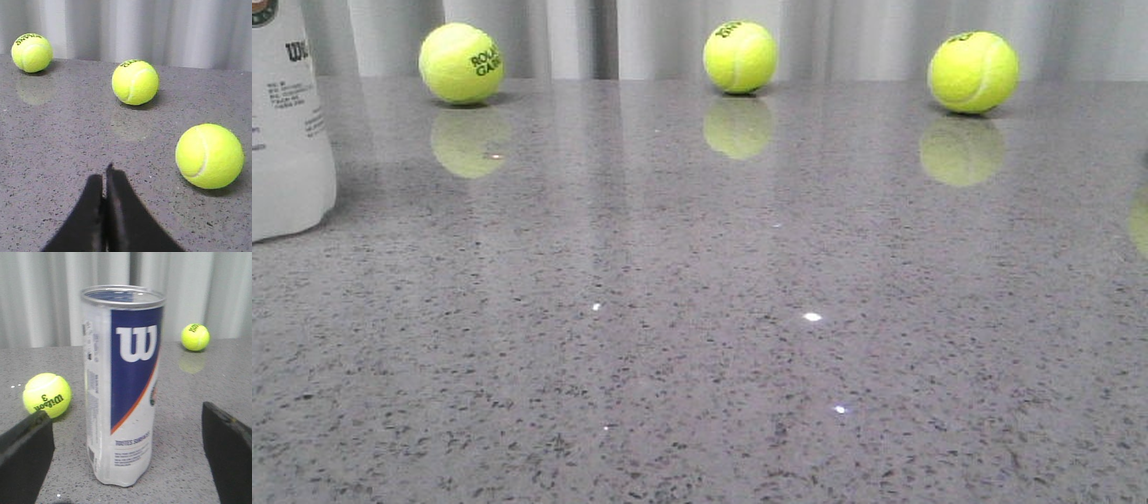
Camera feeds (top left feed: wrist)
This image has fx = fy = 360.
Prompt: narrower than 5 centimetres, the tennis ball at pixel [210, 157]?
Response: No

